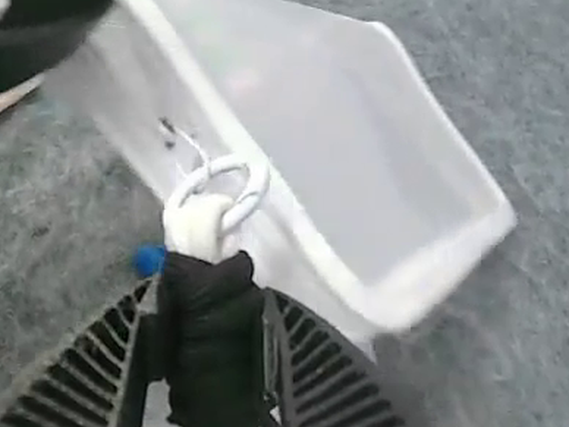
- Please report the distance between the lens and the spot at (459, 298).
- 30.8 cm
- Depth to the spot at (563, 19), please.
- 42.5 cm
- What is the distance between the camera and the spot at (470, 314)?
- 30.5 cm
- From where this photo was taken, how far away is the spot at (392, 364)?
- 28.5 cm
